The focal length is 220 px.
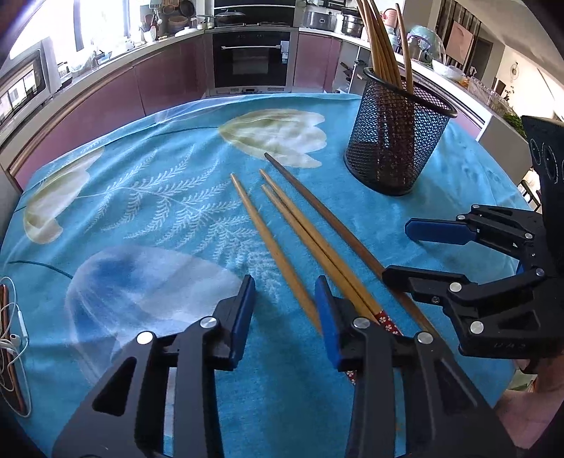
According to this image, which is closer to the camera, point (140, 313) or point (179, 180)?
point (140, 313)

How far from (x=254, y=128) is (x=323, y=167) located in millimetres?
97

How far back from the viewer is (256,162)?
0.196 meters

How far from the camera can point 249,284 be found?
111 millimetres

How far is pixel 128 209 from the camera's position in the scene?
151 millimetres

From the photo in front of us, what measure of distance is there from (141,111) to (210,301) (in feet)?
3.524

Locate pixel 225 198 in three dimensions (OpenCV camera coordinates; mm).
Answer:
(-46, -23, 167)

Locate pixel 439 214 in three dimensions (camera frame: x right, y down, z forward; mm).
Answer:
(158, -14, 180)

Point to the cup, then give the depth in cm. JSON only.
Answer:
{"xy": [397, 141], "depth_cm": 14.9}

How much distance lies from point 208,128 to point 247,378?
0.811 feet

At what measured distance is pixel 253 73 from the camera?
182.4 centimetres

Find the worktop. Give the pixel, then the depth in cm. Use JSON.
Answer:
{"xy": [148, 197], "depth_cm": 16.0}

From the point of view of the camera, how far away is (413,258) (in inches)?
5.86

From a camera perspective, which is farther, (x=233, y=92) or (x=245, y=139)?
(x=233, y=92)

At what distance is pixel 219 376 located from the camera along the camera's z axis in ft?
0.311

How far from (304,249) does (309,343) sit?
0.063 m

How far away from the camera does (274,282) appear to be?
0.132 metres

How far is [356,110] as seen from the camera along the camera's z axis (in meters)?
0.286
